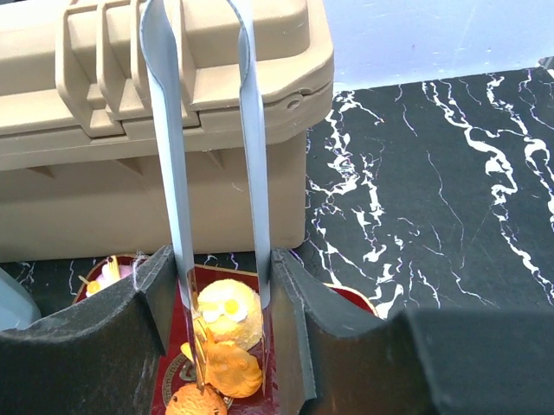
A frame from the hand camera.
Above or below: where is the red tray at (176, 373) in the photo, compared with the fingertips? Below.
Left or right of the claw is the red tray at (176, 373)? Left.
